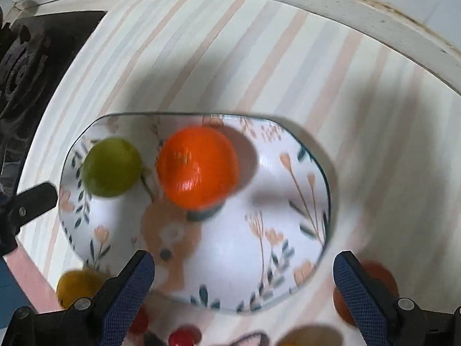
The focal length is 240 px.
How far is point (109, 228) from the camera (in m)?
0.23
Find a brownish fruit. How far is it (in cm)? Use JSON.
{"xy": [373, 267], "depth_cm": 15.8}
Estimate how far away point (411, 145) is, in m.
0.19
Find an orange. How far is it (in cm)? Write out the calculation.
Location: (197, 170)
Edges: (181, 130), (214, 204)
Size in the image = √((214 - 181)² + (204 - 130)²) = 81 px
Real size ≈ 6.0 cm
Distance = focal length × real size / size in the image = 240 × 6.0 / 81 = 17.8 cm
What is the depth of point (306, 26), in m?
0.22
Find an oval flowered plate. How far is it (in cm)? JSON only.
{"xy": [241, 255], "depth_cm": 20.2}
